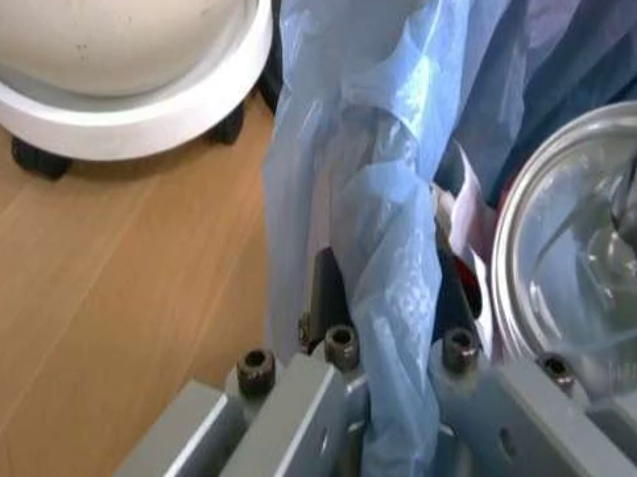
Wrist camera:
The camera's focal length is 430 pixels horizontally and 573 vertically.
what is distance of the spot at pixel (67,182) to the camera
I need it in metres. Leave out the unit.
0.576
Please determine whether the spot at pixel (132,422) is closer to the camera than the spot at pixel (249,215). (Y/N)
Y.
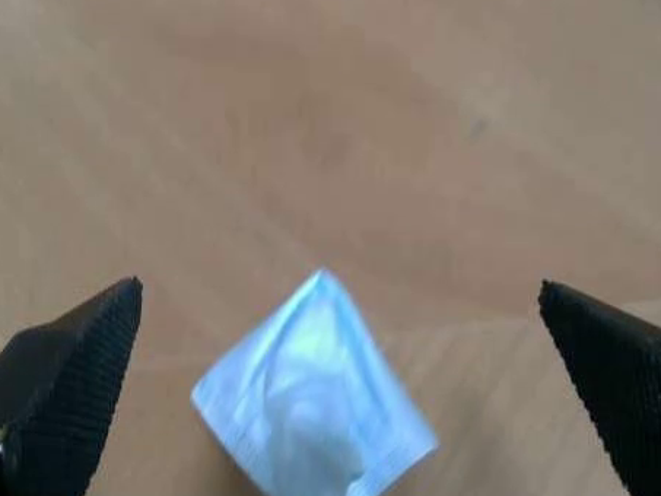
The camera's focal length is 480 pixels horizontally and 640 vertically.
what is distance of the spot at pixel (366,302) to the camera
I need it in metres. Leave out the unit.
0.283
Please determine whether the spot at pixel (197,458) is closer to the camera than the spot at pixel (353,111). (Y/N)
Y.
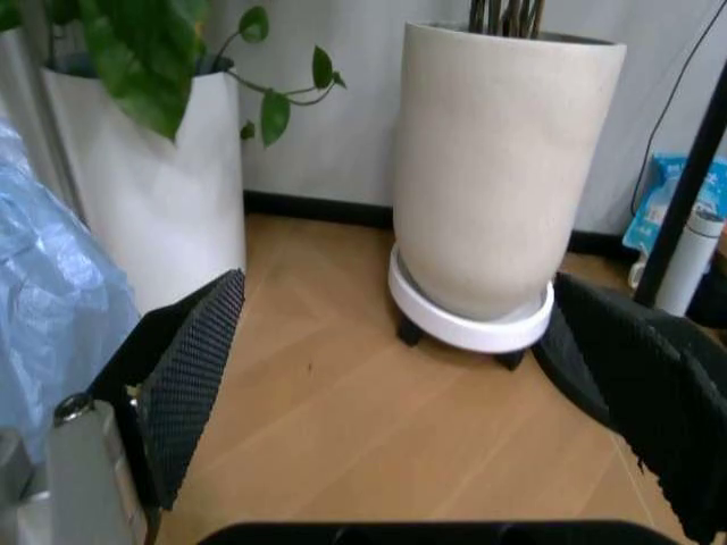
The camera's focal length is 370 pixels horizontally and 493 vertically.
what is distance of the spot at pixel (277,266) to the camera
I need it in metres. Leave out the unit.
1.065
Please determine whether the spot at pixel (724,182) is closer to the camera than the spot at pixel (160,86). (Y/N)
N.
